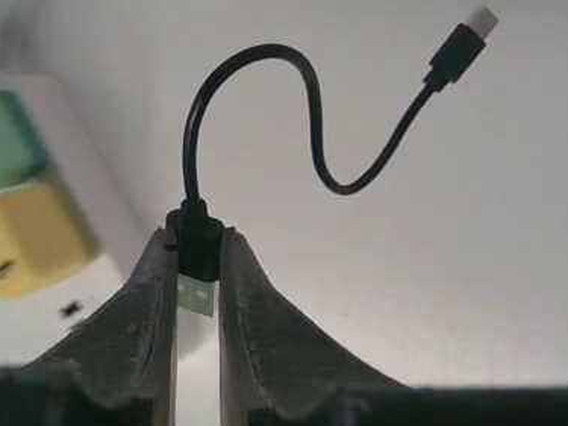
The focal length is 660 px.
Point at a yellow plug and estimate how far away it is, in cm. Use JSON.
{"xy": [26, 229], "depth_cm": 26.0}
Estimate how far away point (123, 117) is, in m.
0.31
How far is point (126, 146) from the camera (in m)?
0.31
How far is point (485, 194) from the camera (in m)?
0.24
